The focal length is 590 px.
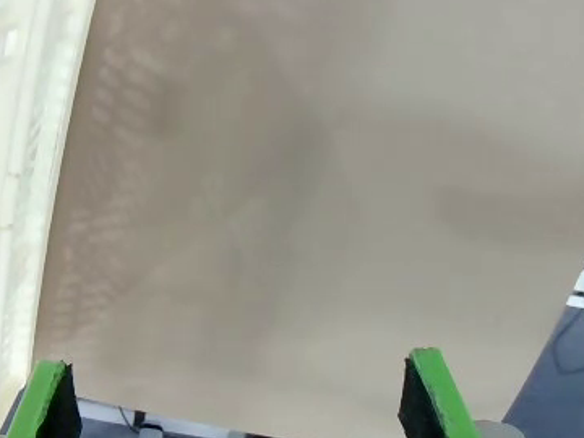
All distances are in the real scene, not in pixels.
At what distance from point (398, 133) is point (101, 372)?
25.8 cm

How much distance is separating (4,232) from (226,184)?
0.438 ft

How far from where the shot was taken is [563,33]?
0.317 meters

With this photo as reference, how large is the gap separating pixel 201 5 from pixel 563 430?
183.4cm

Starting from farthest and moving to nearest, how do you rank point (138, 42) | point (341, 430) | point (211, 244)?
point (341, 430) > point (211, 244) > point (138, 42)

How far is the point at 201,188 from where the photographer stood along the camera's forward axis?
342mm

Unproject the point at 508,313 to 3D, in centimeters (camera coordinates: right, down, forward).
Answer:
(15.3, 6.7, 39.3)

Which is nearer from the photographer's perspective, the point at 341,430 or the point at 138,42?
the point at 138,42

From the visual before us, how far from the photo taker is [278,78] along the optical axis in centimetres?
31.9

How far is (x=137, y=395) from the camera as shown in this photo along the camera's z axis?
0.401 m

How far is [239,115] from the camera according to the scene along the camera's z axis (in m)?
0.327

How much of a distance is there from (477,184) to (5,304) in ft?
0.926

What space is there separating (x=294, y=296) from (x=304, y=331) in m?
0.029

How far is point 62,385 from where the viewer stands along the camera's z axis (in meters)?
0.123

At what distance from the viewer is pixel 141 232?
13.83 inches

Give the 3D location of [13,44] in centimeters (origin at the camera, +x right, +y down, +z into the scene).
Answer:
(-10.7, -6.8, 20.3)

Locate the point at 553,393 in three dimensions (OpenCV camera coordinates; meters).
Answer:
(0.794, 0.521, 1.601)

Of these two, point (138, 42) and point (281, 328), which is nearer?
point (138, 42)

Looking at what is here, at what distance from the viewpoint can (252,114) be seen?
32.7 centimetres

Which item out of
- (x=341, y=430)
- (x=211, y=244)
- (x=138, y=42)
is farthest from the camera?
(x=341, y=430)

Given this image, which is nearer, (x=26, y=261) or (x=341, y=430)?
(x=26, y=261)

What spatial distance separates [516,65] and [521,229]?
107mm

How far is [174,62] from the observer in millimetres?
312
